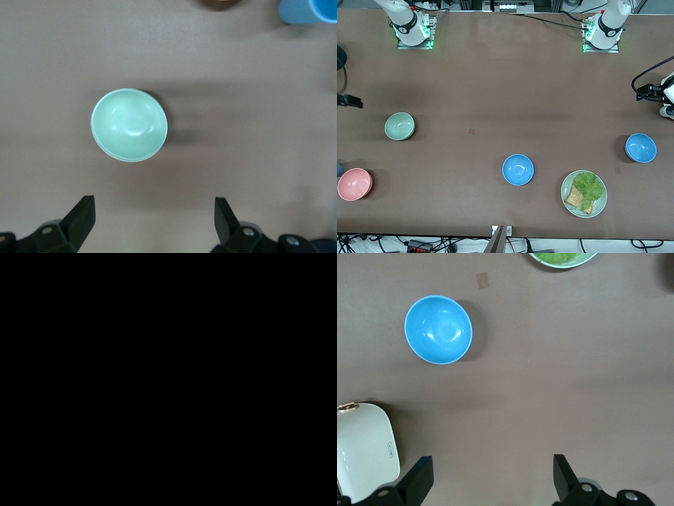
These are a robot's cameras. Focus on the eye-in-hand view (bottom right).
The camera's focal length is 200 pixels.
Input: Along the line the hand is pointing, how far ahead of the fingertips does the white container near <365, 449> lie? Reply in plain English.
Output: The fingertips would come level with the white container near <365, 449> after a forward move of 245 millimeters.
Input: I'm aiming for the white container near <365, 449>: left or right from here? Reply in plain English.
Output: With the gripper as reference, the white container near <365, 449> sits to the left.
